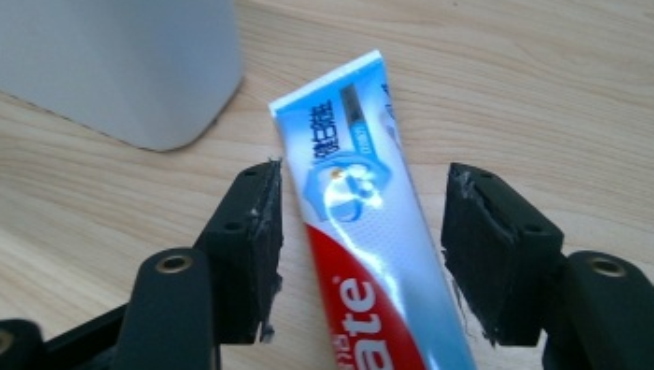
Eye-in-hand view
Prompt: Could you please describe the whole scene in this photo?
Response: A blue, white and red toothpaste tube lies on a light wood-grain surface, between the two black jaws of a gripper. Part of a smooth, pale grey or white object with a rounded corner can be seen at the top left.

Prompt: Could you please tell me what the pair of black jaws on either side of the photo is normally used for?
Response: They are normally used for gripping and picking up objects.

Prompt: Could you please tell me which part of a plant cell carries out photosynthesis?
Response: The chloroplast

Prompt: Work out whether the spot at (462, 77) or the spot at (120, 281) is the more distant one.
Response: The spot at (462, 77)

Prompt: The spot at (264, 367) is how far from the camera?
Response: Approximately 0.140m

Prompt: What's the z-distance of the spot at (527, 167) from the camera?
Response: Approximately 0.184m

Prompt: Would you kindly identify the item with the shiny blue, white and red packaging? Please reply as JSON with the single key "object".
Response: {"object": "toothpaste tube"}

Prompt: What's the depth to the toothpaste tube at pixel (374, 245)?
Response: Approximately 0.130m

